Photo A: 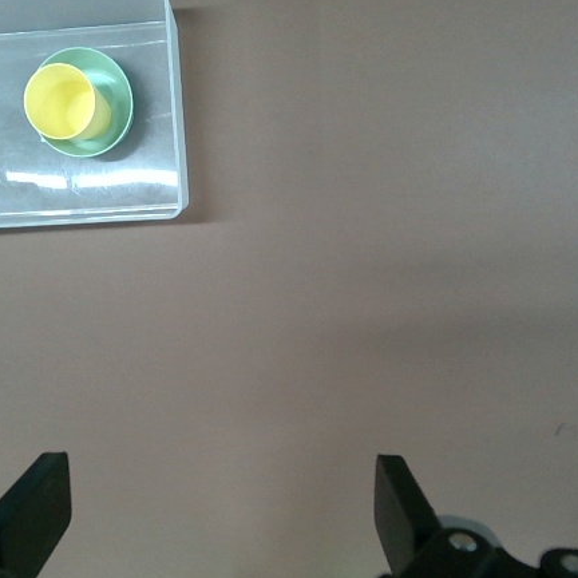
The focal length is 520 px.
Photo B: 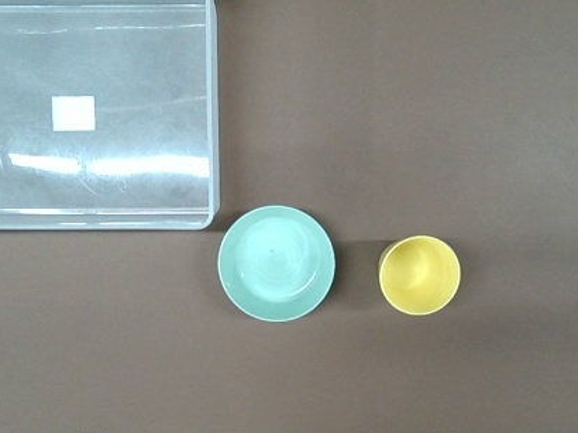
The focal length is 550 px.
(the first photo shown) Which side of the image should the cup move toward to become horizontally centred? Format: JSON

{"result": "right"}

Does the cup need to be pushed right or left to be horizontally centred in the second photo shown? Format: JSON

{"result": "left"}

